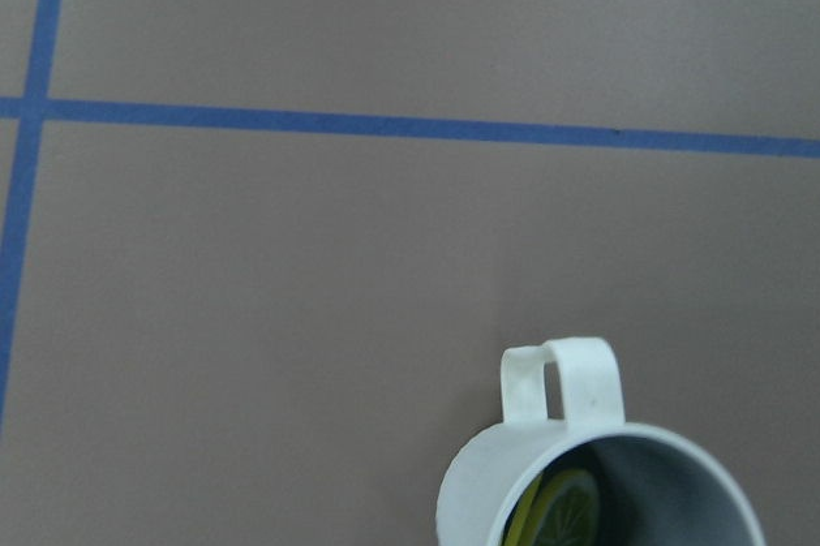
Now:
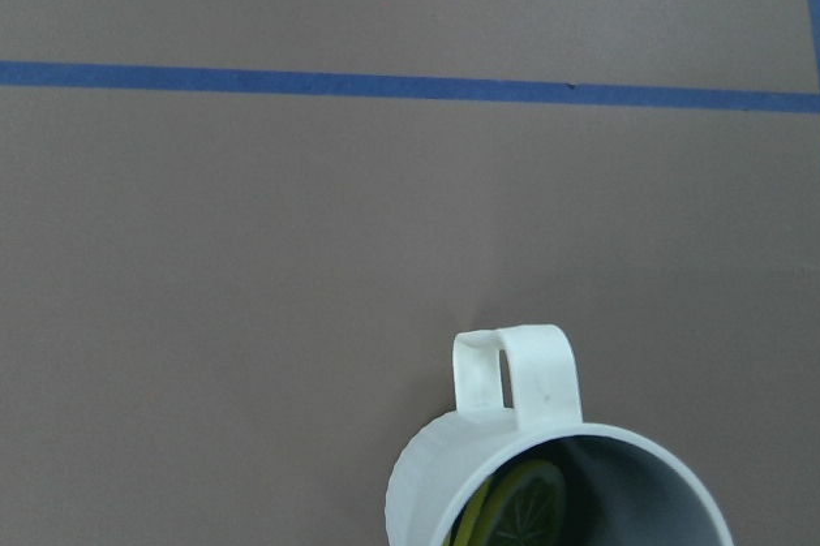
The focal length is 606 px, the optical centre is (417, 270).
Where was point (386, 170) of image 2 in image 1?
[445, 203]
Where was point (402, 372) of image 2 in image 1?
[455, 387]
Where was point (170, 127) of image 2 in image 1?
[257, 161]
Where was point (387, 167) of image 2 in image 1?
[447, 201]
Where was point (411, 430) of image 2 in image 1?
[462, 441]
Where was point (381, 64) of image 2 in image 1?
[443, 109]
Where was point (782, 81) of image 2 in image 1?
[815, 129]
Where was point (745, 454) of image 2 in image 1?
[775, 478]
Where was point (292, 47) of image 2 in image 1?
[365, 93]
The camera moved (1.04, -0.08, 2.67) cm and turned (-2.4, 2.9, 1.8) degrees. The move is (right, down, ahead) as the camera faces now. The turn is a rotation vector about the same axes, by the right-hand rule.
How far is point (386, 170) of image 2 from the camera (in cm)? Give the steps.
Match in image 1: (445, 203)
Lens distortion: small
With the camera's turn undone = (445, 203) rotated by (2.4, -2.9, -1.8) degrees = (412, 177)
Parallax in x = 412 − 386 = 26 px
Pixels from centre = 412 − 417 = -5 px
Depth = (focal length × move right − pixels from centre × move ahead) ÷ parallax = (606 × 1.04 − (-5) × 2.67) ÷ 26 = (630.24 − (-13.35)) ÷ 26 = 643.59 ÷ 26 = 24.8 cm
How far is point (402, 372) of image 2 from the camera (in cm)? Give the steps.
Match in image 1: (455, 387)
Lens distortion: small
With the camera's turn undone = (455, 387) rotated by (2.4, -2.9, -1.8) degrees = (427, 360)
Parallax in x = 427 − 402 = 25 px
Pixels from centre = 427 − 417 = 10 px
Depth = (focal length × move right − pixels from centre × move ahead) ÷ parallax = (606 × 1.04 − 10 × 2.67) ÷ 25 = (630.24 − 26.7) ÷ 25 = 603.54 ÷ 25 = 24.1 cm
